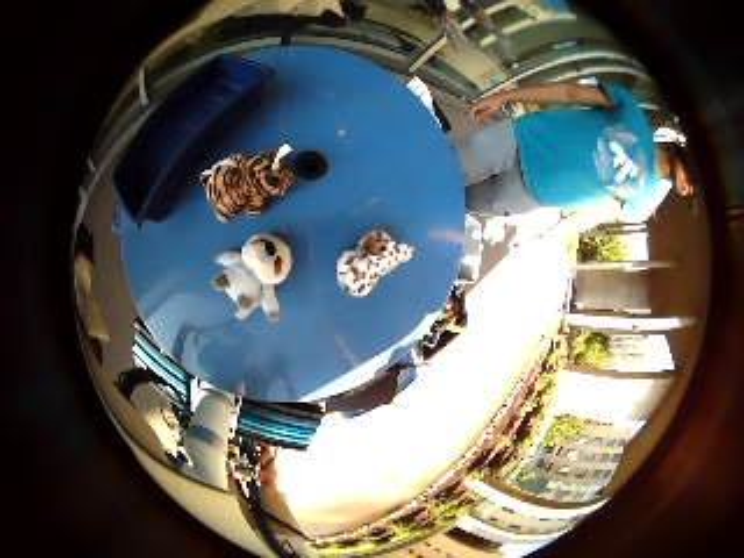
[request] From the camera's point of view, is the round blue table at column 384, row 152 or the striped tiger at column 245, row 182 farther away?
[a] the striped tiger [b] the round blue table
[reply] [b] the round blue table
[request] Compute the norm of the vector from the striped tiger at column 245, row 182 to the spotted white-and-brown toy at column 373, row 261.
[a] 272 millimetres [b] 147 millimetres
[reply] [a] 272 millimetres
[request] Please work out how wide the spotted white-and-brown toy at column 373, row 261 is.
[a] 41 millimetres [b] 195 millimetres [c] 90 millimetres [d] 19 millimetres
[reply] [c] 90 millimetres
[request] What size is the spotted white-and-brown toy at column 373, row 261 along its longest edge?
[a] 32 millimetres [b] 66 millimetres [c] 135 millimetres
[reply] [c] 135 millimetres
